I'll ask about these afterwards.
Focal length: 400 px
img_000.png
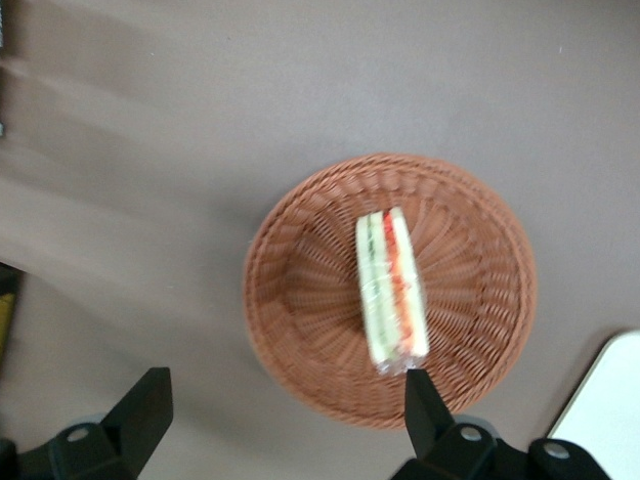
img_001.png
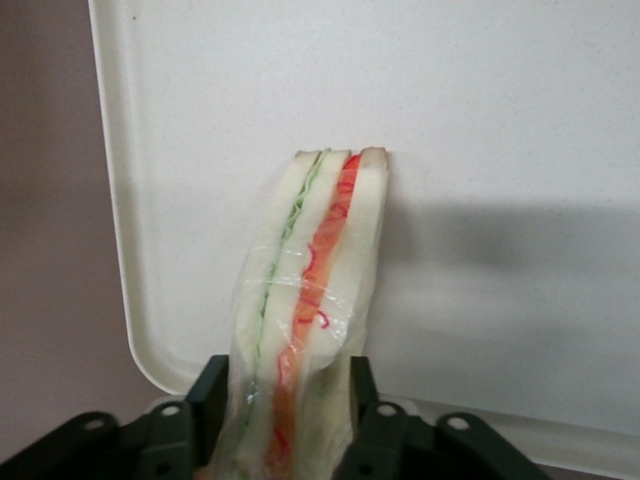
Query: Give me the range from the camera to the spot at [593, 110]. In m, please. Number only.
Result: 0.169
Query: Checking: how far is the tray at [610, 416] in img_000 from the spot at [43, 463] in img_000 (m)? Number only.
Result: 0.579
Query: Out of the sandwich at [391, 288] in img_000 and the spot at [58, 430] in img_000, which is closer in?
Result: sandwich at [391, 288] in img_000
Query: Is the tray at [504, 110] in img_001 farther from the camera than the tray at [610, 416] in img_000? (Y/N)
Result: N
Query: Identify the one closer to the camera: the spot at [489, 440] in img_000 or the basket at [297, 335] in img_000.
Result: spot at [489, 440] in img_000
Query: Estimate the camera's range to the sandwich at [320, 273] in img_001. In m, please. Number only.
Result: 0.154
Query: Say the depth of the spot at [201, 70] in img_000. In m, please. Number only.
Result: 0.415
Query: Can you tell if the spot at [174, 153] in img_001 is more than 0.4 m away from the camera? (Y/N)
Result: N
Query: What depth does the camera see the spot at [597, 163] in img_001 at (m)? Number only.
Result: 0.174
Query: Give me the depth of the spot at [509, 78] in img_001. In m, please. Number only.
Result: 0.174
